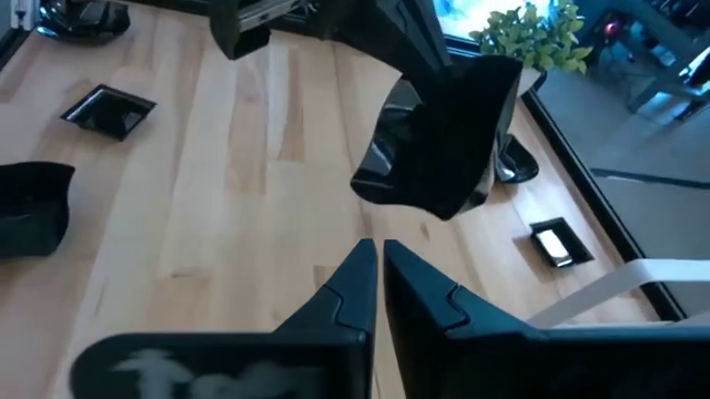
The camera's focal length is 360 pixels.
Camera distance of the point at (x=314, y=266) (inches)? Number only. 13.2
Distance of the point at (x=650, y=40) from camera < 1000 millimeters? No.
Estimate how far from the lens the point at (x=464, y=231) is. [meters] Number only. 0.416
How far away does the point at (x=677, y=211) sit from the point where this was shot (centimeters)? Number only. 212.6
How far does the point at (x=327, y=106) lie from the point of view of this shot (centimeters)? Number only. 48.7
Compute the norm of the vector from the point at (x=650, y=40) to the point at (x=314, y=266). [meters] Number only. 3.881
